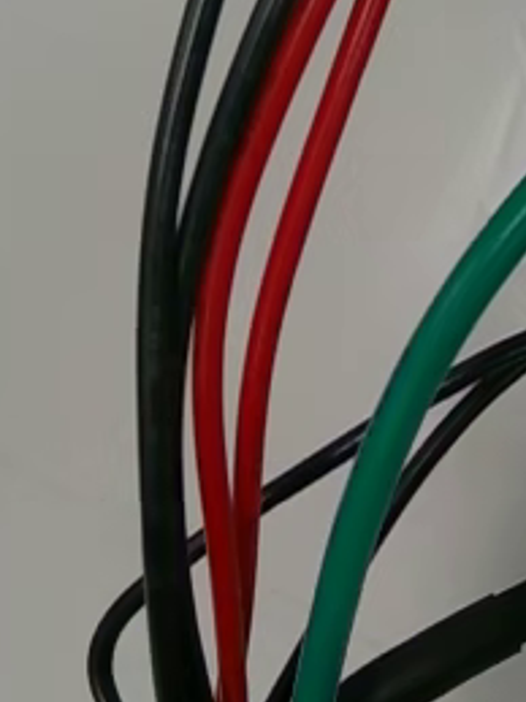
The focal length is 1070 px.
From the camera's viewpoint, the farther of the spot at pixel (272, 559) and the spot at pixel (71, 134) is the spot at pixel (71, 134).
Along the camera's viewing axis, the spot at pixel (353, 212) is 34.2 cm out.
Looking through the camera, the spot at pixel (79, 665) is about 27.8 cm away.
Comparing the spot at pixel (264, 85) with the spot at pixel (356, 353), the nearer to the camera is the spot at pixel (264, 85).
